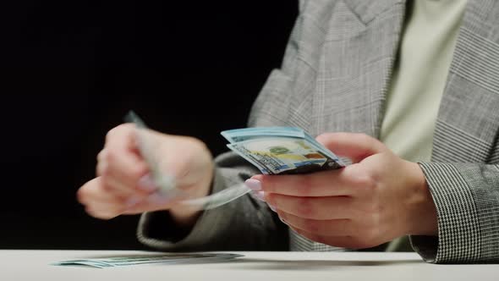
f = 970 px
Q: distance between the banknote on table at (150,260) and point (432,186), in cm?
About 24.0 centimeters.
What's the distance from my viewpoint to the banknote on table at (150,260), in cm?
It's 77.5 centimeters away.
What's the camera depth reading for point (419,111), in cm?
104.9 centimeters from the camera.
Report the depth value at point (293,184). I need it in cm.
Roughly 76.1 centimeters from the viewpoint.
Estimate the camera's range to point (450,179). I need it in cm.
I'd say 81.3 centimeters.
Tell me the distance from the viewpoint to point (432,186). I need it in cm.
Somewhere near 80.4 centimeters.
